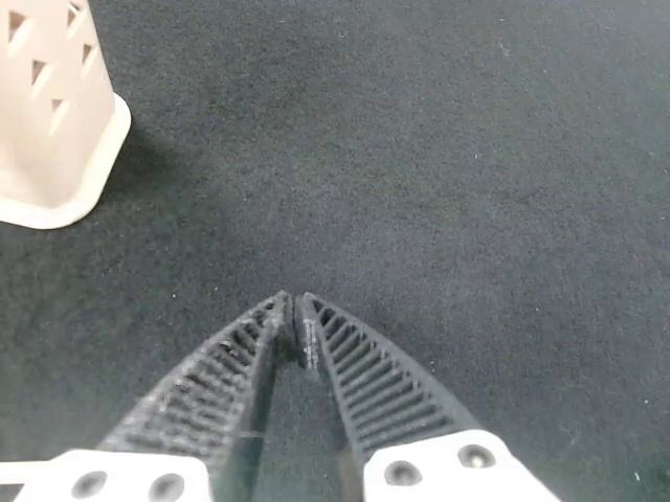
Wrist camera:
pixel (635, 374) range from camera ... 7.6 in
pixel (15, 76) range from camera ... 5.5 in
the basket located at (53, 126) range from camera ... 6.4 in
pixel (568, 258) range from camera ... 8.4 in
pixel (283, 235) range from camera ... 7.8 in
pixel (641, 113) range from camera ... 10.4 in
